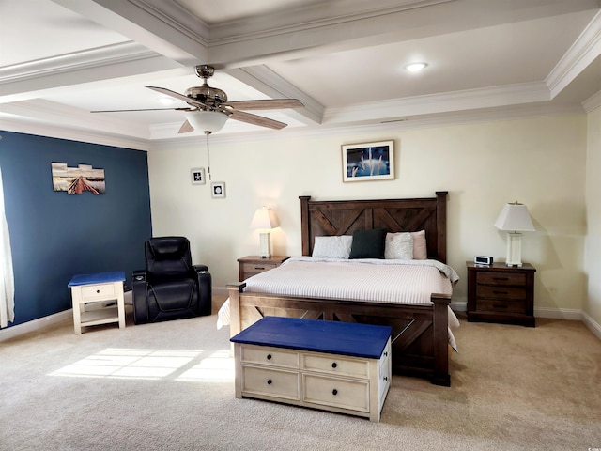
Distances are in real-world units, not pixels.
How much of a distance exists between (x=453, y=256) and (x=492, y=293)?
671 mm

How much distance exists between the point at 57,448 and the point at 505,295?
13.8ft

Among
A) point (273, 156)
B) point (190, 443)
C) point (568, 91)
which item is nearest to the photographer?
point (190, 443)

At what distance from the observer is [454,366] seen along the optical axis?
10.6 feet

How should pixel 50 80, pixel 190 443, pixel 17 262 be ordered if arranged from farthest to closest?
pixel 17 262 → pixel 50 80 → pixel 190 443

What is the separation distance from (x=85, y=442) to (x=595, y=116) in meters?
5.23

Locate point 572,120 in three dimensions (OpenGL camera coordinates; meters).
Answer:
(3.00, 1.16, -4.27)

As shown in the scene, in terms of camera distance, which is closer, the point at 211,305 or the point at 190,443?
the point at 190,443

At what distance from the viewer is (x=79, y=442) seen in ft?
7.75

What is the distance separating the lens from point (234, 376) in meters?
3.10

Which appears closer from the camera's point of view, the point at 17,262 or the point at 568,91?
the point at 568,91

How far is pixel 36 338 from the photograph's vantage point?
4.21 meters

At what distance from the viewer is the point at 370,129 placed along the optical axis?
16.3ft

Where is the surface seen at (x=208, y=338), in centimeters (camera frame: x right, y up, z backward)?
(-96, -119, -405)

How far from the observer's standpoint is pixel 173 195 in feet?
20.1

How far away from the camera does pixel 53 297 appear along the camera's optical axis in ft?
15.7

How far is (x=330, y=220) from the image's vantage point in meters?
5.22

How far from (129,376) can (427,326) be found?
97.8 inches

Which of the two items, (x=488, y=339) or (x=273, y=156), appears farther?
(x=273, y=156)

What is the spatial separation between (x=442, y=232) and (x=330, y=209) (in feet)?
4.79

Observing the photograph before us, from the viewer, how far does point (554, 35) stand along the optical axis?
8.89 ft

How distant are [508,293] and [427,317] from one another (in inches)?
72.7

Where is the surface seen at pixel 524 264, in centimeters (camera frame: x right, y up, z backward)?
(254, -44, -438)
